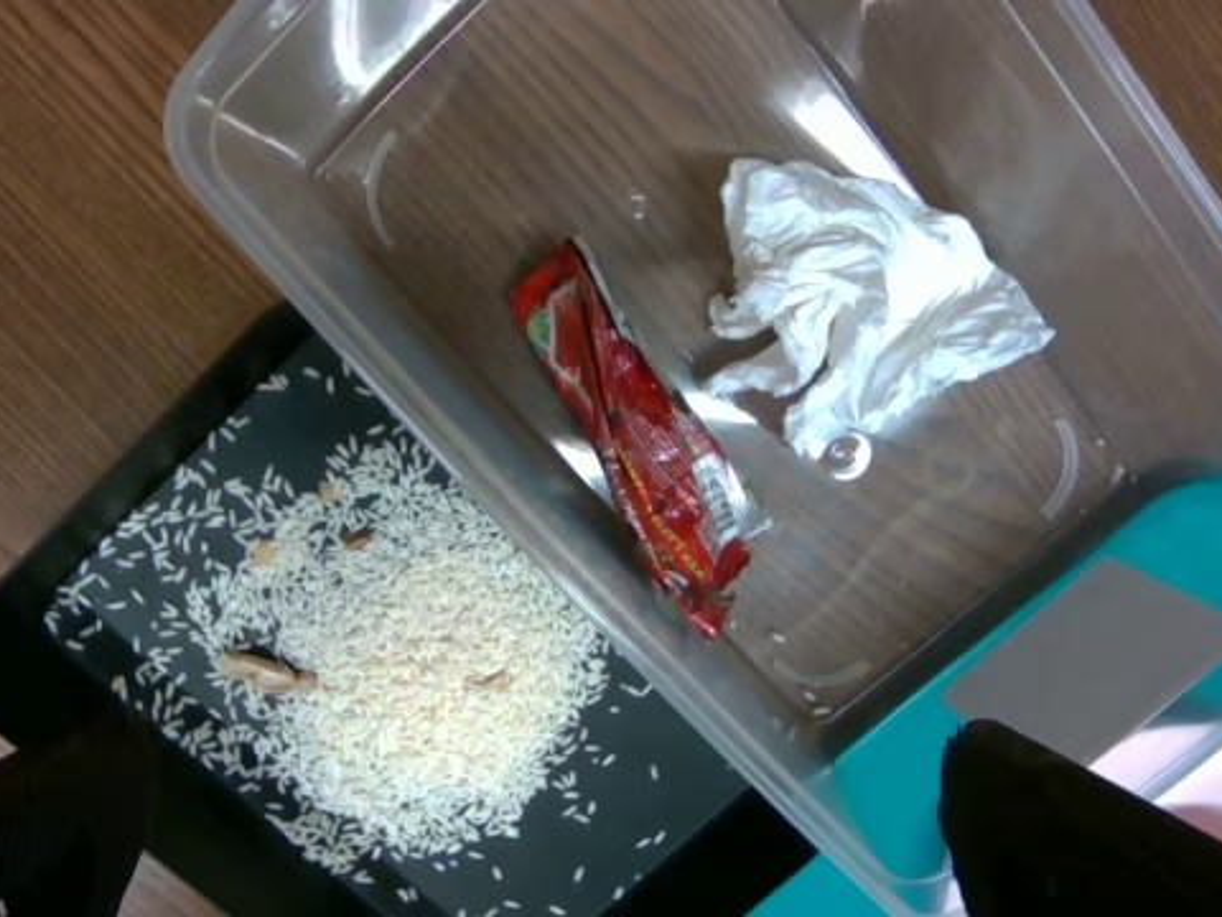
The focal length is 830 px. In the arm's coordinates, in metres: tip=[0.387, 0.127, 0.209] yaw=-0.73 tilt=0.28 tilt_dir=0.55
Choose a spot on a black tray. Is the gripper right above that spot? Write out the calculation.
Black tray: at (31, 683)
Spot straight below the gripper: (513, 505)
Error right in the picture ≈ -0.172 m
Error up in the picture ≈ -0.084 m
Picture right, in the arm's axes = (cos(yaw), sin(yaw)) = (cos(-0.73), sin(-0.73)) = (0.745, -0.667)
Picture up, in the arm's axes = (-sin(yaw), cos(yaw)) = (0.667, 0.745)
Move = error right × picture right + error up × picture up = -0.172 × (0.745, -0.667) + (-0.084) × (0.667, 0.745) = (-0.184, 0.052) m
New position = tip + move = (0.387, 0.127) + (-0.184, 0.052) = (0.203, 0.179) m
Length of the move = √((-0.184)² + 0.052²) = 0.191 m
Lined up (within 0.02 m)? 0.191 ≥ 0.02, so no
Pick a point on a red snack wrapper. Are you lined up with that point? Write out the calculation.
Red snack wrapper: at (688, 510)
Spot straight below the gripper: (513, 505)
Error right in the picture ≈ 0.062 m
Error up in the picture ≈ -0.018 m
Picture right, in the arm's axes = (cos(yaw), sin(yaw)) = (cos(-0.73), sin(-0.73)) = (0.745, -0.667)
Picture up, in the arm's axes = (-sin(yaw), cos(yaw)) = (0.667, 0.745)
Move = error right × picture right + error up × picture up = 0.062 × (0.745, -0.667) + (-0.018) × (0.667, 0.745) = (0.034, -0.055) m
New position = tip + move = (0.387, 0.127) + (0.034, -0.055) = (0.421, 0.072) m
Length of the move = √(0.034² + (-0.055)²) = 0.065 m
Lined up (within 0.02 m)? 0.065 ≥ 0.02, so no
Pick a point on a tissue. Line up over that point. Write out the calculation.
Tissue: at (882, 294)
Spot straight below the gripper: (513, 505)
Error right in the picture ≈ 0.110 m
Error up in the picture ≈ 0.056 m
Picture right, in the arm's axes = (cos(yaw), sin(yaw)) = (cos(-0.73), sin(-0.73)) = (0.745, -0.667)
Picture up, in the arm's axes = (-sin(yaw), cos(yaw)) = (0.667, 0.745)
Move = error right × picture right + error up × picture up = 0.110 × (0.745, -0.667) + 0.056 × (0.667, 0.745) = (0.119, -0.032) m
New position = tip + move = (0.387, 0.127) + (0.119, -0.032) = (0.506, 0.095) m
Length of the move = √(0.119² + (-0.032)²) = 0.123 m
Lined up already (within 0.02 m)? 0.123 ≥ 0.02, so no
